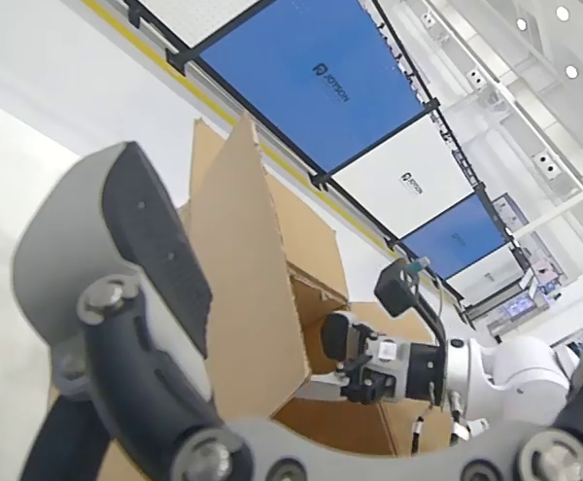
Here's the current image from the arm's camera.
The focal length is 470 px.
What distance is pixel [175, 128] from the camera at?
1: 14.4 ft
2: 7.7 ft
2
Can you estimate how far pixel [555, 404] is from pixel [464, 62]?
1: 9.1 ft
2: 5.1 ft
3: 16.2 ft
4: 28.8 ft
4
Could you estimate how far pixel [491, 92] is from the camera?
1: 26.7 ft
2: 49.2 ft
1
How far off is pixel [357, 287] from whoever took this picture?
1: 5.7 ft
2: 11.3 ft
2
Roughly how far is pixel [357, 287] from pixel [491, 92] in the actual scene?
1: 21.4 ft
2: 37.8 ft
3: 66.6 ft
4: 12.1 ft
1
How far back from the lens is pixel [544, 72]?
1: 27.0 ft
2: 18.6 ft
1
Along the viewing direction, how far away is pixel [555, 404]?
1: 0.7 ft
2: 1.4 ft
2
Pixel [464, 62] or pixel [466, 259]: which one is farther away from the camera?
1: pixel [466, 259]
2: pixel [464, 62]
2
